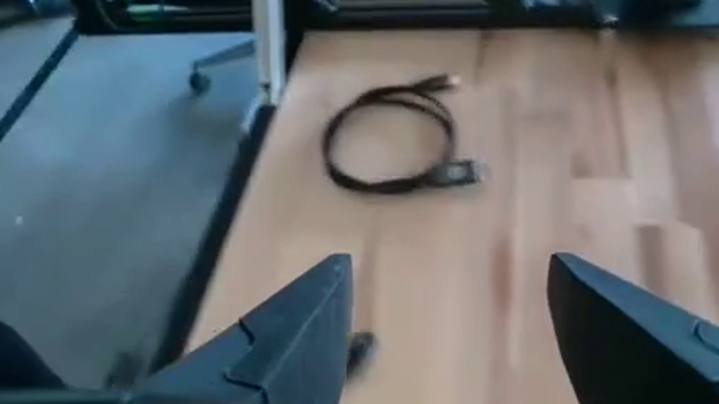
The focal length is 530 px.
Lateral shift needed to align the end effector with the coil @ (396, 150)? Round it. Tell me briefly.
Probably 2 cm left.
I'd like the distance from the camera to the coil @ (396, 150). Round it. Answer in a sentence.
The camera is 46 cm from the coil @ (396, 150).
